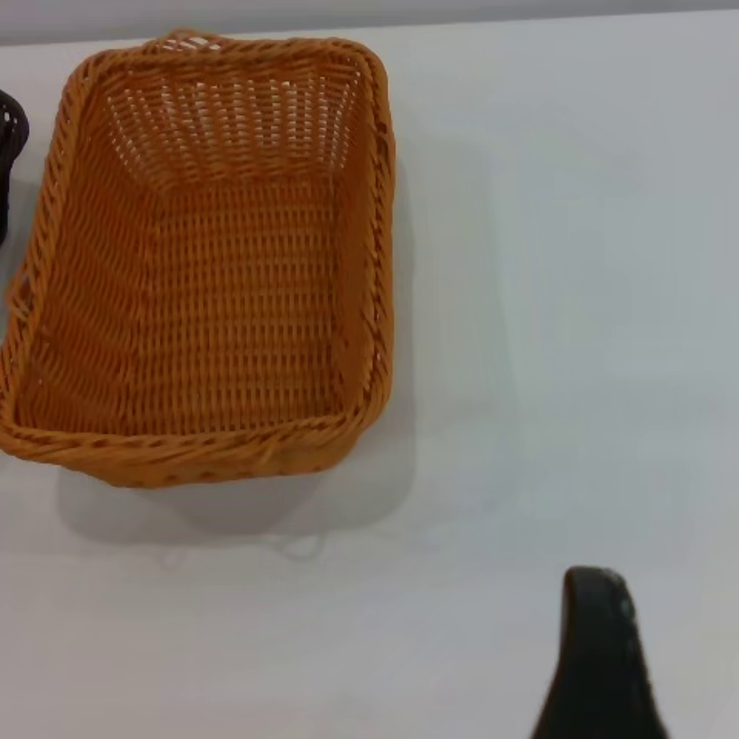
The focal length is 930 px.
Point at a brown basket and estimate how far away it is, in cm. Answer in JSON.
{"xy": [200, 330], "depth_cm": 54.4}
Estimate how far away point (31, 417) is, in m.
0.440
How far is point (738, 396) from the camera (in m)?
0.523
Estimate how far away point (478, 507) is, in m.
0.489
